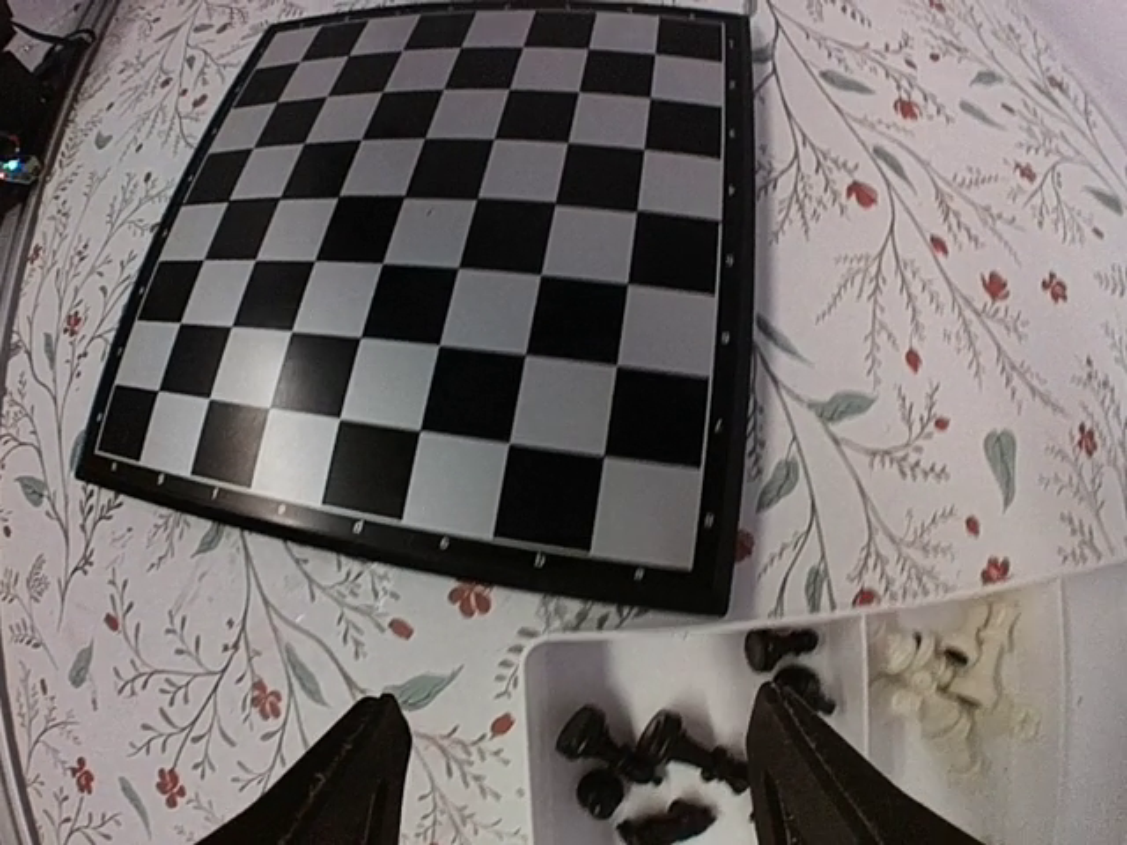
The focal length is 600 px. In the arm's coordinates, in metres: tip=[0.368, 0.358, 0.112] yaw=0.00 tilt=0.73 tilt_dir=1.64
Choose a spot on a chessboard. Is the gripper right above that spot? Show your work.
Chessboard: pixel (435, 333)
Going straight down, the gripper lands at: (593, 662)
Error right in the image ≈ -0.052 m
Error up in the image ≈ 0.114 m
Image right, in the arm's axes = (cos(yaw), sin(yaw)) = (cos(0.00), sin(0.00)) = (1.000, 0.000)
Image up, in the arm's axes = (-sin(yaw), cos(yaw)) = (0.000, 1.000)
Move = error right · image right + error up · image up = -0.052 · (1.000, 0.000) + 0.114 · (0.000, 1.000) = (-0.052, 0.114) m
Target = tip + move = (0.368, 0.358) + (-0.052, 0.114) = (0.316, 0.472) m
Distance to move = √((-0.052)² + 0.114²) = 0.125 m
Lined up (within 0.02 m)? 0.125 ≥ 0.02, so no
